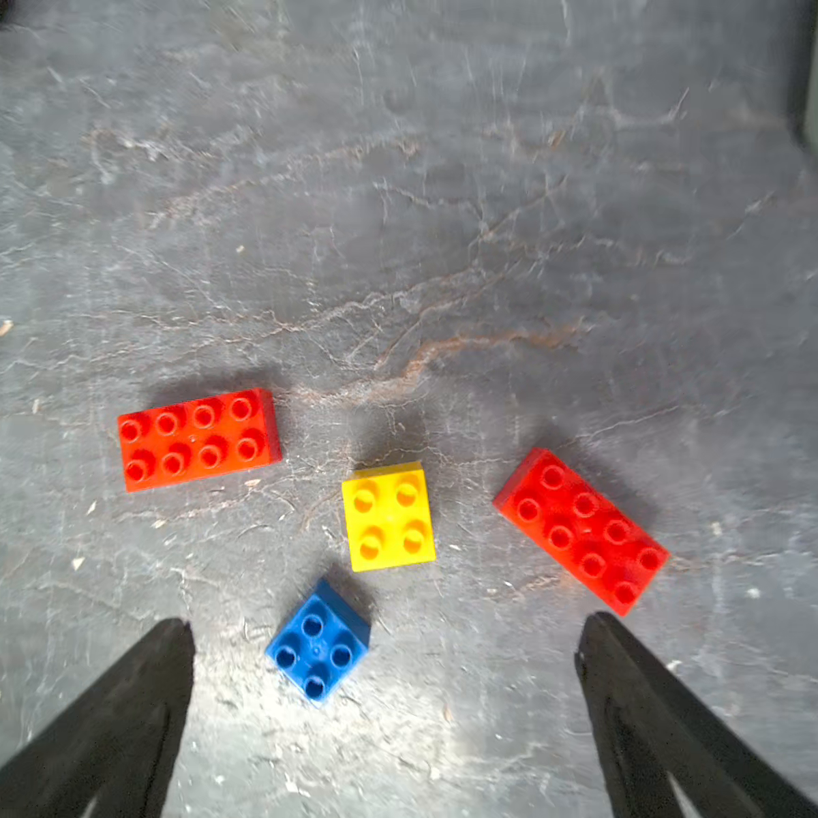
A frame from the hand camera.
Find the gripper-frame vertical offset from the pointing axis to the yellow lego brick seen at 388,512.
The gripper's vertical error to the yellow lego brick seen at 388,512, expressed in its own frame, is 0.027 m down.
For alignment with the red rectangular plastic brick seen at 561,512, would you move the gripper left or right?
Should be right.
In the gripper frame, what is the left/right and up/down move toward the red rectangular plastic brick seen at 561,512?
Move the gripper 0.072 m right and 0.038 m down.
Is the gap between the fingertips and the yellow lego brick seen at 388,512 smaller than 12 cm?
yes
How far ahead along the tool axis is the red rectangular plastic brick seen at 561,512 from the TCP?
About 0.089 m along the axis.
